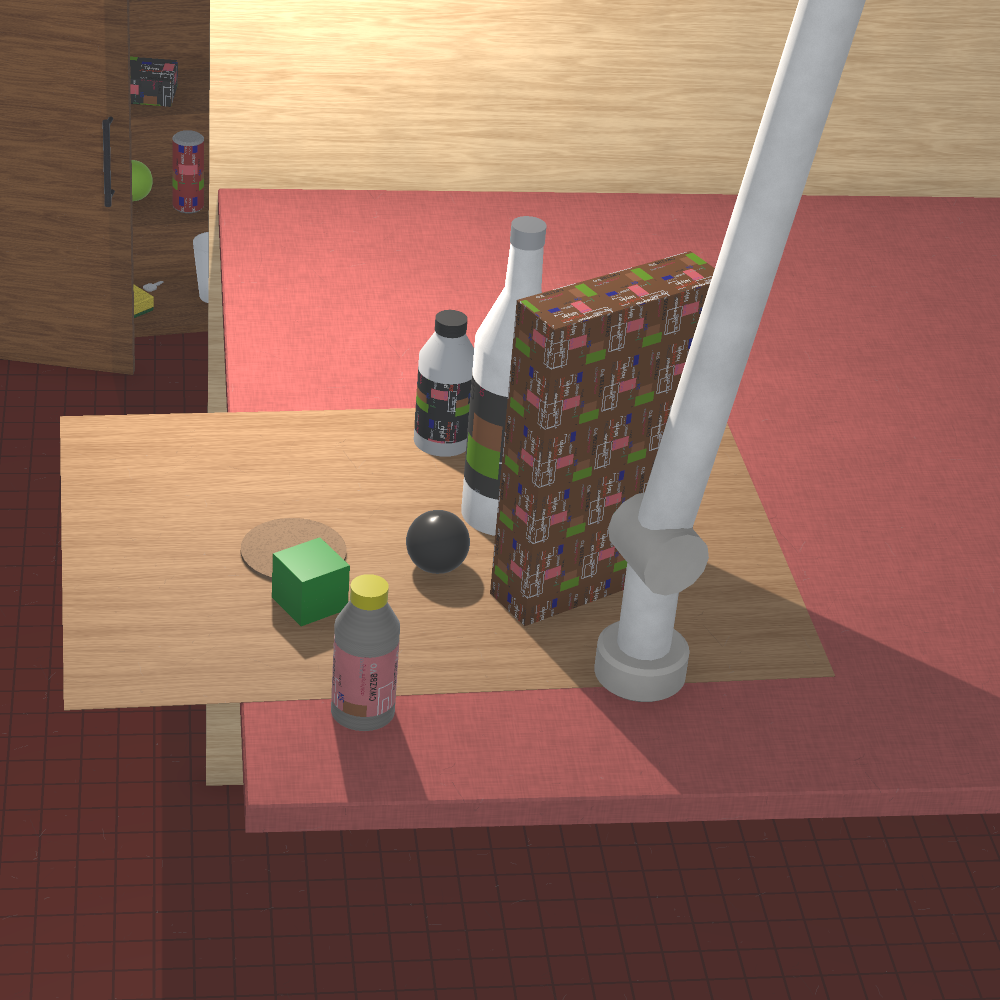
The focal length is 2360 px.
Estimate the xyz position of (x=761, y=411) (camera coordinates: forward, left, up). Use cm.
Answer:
(236.1, -26.1, 8.8)

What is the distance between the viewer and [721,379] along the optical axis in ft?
5.974

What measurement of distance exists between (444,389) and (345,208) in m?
0.506

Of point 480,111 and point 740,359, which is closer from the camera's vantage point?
point 740,359

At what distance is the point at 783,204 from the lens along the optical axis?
174.7 centimetres

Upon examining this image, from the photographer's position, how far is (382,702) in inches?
75.02

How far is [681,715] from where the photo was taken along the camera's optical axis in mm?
1963

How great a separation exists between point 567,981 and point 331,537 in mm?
1012

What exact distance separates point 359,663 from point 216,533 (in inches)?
11.89

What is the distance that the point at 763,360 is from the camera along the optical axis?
2443 mm

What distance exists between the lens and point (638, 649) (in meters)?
1.958

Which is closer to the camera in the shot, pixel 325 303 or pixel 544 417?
pixel 544 417

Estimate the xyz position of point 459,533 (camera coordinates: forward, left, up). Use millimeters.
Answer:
(2070, 36, -29)

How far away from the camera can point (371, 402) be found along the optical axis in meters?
2.321

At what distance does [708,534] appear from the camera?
2.179m

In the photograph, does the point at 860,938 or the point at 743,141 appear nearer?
the point at 743,141

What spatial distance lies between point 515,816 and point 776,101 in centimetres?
59.4

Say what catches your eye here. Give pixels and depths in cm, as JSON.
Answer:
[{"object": "bottle", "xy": [444, 387], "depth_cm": 220.7}, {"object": "ball", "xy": [438, 541], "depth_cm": 206.1}]
